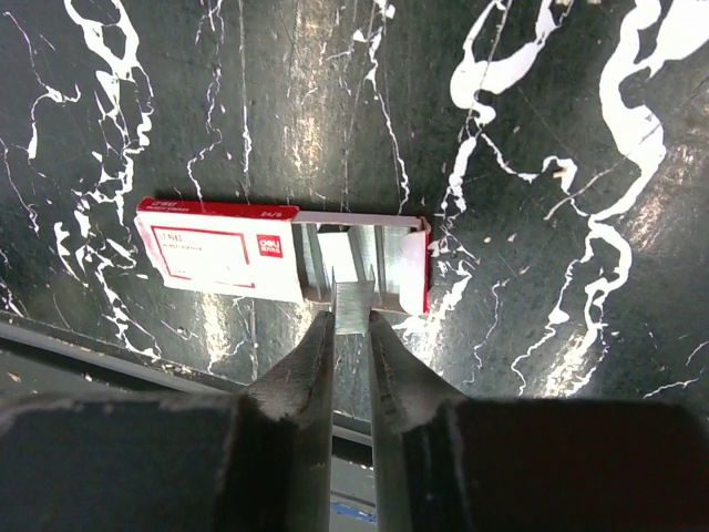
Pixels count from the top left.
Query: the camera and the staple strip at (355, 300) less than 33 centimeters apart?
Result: yes
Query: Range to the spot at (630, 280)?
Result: 14.9 centimeters
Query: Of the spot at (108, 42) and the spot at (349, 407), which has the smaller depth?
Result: the spot at (108, 42)
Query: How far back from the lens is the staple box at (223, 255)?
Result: 17.5 centimeters
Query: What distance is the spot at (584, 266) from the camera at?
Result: 15.0 centimeters
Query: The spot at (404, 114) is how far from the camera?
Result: 13.6 centimeters
